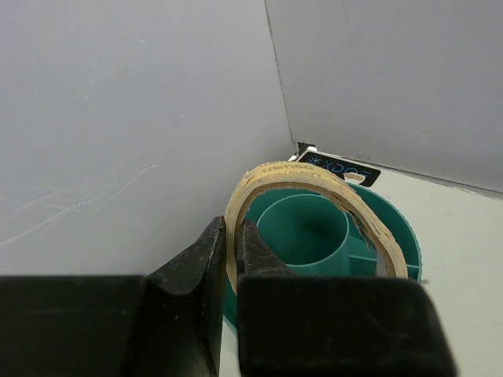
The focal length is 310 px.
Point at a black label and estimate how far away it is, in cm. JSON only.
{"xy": [339, 166], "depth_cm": 41.4}
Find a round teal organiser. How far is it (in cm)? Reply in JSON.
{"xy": [324, 245], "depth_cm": 25.0}
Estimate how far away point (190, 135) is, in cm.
34.9
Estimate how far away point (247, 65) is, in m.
0.38
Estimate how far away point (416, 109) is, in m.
0.34
